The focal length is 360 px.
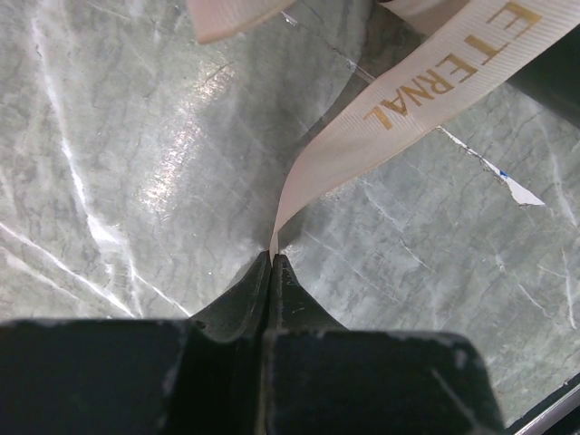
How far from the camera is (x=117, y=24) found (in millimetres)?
121

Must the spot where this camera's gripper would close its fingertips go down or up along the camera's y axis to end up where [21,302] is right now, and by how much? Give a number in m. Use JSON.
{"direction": "down", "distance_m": 0.021}

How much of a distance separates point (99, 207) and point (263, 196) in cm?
6.9

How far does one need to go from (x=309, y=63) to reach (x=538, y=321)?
0.18 metres

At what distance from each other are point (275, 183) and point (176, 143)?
0.04m

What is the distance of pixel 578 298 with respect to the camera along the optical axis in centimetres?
18.0

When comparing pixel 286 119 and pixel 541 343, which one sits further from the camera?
pixel 541 343

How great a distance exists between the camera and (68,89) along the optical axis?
0.423ft

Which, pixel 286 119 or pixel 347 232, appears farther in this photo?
pixel 347 232

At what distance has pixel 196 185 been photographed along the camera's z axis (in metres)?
0.15

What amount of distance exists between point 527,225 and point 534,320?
0.195 feet

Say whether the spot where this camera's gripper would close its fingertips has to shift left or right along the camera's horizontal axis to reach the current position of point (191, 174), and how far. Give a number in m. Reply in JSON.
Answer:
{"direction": "left", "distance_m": 0.034}

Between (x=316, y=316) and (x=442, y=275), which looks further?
(x=442, y=275)

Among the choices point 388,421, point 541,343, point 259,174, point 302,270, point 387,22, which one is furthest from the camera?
point 541,343

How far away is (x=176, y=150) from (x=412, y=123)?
0.09m

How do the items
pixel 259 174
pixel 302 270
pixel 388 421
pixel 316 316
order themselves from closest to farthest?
pixel 388 421, pixel 316 316, pixel 259 174, pixel 302 270

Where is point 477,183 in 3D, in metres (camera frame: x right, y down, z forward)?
(0.081, -0.016, 0.151)

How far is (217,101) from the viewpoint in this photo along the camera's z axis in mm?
133

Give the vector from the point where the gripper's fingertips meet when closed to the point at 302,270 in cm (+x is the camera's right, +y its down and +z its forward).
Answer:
(1.2, 0.6, 1.6)

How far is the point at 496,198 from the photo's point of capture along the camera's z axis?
15.4 cm

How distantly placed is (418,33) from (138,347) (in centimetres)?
13.6

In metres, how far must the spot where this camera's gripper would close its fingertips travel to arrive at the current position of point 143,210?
0.06

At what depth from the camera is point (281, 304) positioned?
90 millimetres

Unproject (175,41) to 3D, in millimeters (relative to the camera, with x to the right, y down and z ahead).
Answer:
(-40, -63, 124)

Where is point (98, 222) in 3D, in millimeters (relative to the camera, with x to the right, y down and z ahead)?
(-82, 1, 151)

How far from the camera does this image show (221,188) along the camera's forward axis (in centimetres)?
14.7

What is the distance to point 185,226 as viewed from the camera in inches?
6.04
